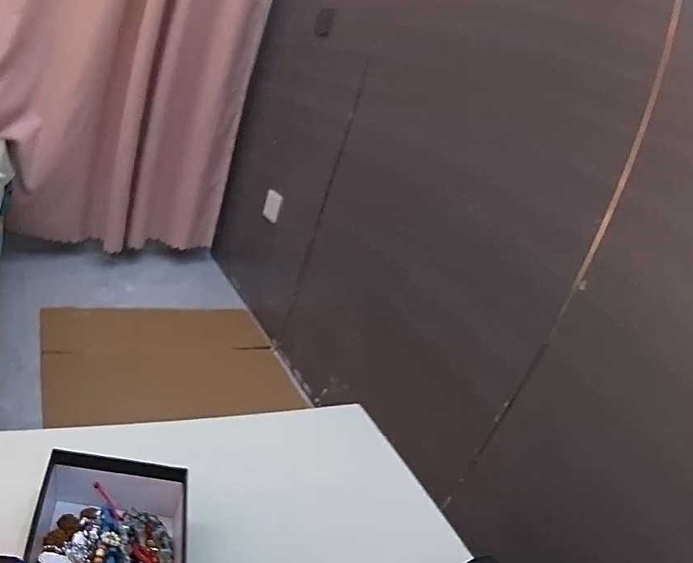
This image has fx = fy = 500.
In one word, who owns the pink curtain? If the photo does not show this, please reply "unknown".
Unknown
Estimate the distance from the camera to pixel (30, 149). No need to be exact.
4 feet.
Pixel (30, 149) from the dark wall panel near (566, 254), distance? No need to be exact.
5 feet.
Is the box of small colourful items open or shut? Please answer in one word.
Open
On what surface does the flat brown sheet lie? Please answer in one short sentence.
The flat brown sheet lies on the grey floor.
Which object has the greater depth, pixel (290, 351) or the dark wall panel near (566, 254)?
Pixel (290, 351).
